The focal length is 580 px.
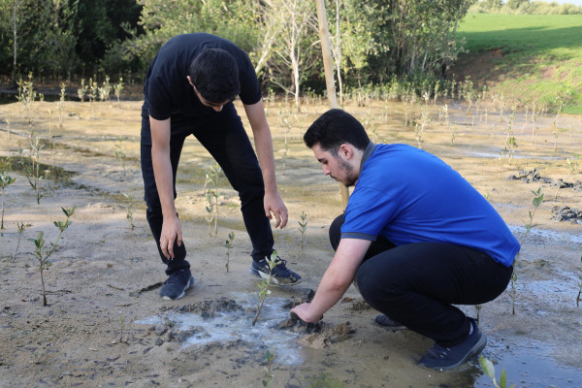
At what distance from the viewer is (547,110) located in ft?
54.1

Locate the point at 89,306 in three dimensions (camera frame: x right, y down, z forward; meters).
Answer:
(-1.23, 0.68, 3.53)

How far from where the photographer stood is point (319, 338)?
3203 millimetres

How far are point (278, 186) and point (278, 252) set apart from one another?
2402 millimetres

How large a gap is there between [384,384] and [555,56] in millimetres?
23079

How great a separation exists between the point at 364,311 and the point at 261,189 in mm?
1054

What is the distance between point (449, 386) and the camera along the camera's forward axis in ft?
9.24

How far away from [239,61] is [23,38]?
18.3 meters

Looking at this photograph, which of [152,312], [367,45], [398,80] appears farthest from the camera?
[398,80]

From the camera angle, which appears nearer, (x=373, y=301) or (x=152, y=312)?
(x=373, y=301)

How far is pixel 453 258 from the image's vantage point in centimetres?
284

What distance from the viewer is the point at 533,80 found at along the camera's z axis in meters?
21.0

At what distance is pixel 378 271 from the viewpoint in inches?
112

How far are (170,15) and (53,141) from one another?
11169 millimetres

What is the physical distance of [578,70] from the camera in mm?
19547

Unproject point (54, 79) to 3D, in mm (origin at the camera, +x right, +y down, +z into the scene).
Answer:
(-8451, -4113, 20719)

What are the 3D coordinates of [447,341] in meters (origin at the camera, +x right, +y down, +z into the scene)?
(0.80, 0.75, 2.95)

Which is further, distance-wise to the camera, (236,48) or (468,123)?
(468,123)

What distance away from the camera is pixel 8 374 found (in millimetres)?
2721

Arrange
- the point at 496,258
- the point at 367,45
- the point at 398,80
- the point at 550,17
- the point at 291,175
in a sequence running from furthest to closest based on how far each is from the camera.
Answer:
the point at 550,17 > the point at 398,80 > the point at 367,45 > the point at 291,175 > the point at 496,258

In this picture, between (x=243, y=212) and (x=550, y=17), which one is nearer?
(x=243, y=212)

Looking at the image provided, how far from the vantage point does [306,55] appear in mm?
17422

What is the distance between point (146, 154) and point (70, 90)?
17.6m
